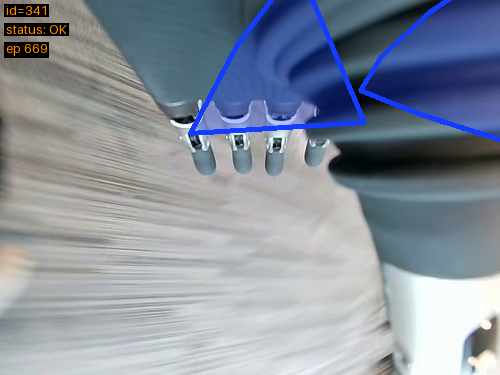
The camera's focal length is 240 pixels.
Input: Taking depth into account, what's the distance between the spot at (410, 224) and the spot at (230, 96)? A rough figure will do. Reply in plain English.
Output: Looks like 4 inches.
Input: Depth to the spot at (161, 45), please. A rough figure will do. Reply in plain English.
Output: Approximately 3 inches.
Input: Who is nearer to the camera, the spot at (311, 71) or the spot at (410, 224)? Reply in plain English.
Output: It looks like the spot at (311, 71) is nearer.
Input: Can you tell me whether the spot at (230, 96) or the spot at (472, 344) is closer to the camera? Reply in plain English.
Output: The spot at (230, 96) is nearer.
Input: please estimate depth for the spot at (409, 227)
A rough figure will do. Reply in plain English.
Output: The spot at (409, 227) sits about 4 inches away.
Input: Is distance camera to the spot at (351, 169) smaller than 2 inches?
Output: No.
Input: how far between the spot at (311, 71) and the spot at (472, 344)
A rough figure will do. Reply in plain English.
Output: The distance is about 8 inches.
